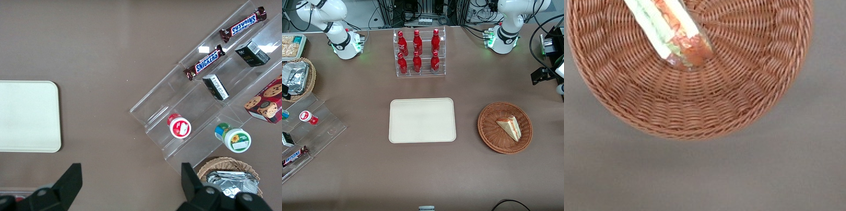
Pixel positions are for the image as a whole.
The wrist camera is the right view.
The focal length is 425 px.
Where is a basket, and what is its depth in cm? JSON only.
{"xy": [753, 83], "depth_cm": 55.3}
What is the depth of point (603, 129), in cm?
60.8
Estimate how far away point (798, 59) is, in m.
0.51
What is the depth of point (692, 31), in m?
0.44
